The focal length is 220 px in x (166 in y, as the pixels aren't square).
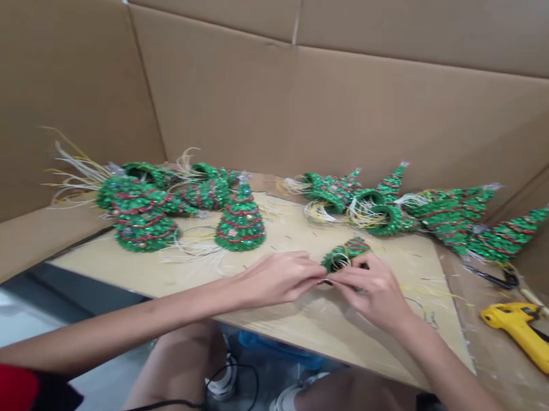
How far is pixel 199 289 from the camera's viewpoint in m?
0.24

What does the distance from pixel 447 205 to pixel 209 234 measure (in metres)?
0.55

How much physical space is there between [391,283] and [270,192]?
1.586 ft

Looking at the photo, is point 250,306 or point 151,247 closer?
point 250,306

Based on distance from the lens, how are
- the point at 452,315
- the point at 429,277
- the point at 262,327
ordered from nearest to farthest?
the point at 262,327
the point at 452,315
the point at 429,277

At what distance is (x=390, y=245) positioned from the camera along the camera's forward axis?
493mm

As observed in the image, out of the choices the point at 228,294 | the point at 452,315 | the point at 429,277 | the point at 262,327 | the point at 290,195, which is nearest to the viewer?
the point at 228,294

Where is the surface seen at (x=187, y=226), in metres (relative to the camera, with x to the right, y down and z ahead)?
(-0.186, 0.062, 0.475)

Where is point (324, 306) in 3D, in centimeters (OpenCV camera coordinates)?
(7.9, 21.4, 32.1)

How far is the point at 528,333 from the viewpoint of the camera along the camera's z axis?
0.923 ft

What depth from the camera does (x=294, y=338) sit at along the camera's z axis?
271 mm

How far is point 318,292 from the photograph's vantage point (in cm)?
34.7

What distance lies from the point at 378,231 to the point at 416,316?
11.62 inches

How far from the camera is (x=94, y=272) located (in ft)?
1.17

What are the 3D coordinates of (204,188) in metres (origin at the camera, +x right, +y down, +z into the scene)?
(-0.157, -0.049, 0.509)

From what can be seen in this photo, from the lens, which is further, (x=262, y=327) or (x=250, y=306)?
(x=262, y=327)

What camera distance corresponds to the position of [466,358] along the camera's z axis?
26.3cm

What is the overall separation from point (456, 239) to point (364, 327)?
370 mm

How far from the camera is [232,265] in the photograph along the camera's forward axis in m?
0.38

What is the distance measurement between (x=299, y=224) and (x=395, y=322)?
1.096 ft

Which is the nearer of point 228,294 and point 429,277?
point 228,294

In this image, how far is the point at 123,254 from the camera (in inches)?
15.39

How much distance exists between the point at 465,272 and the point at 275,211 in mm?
463
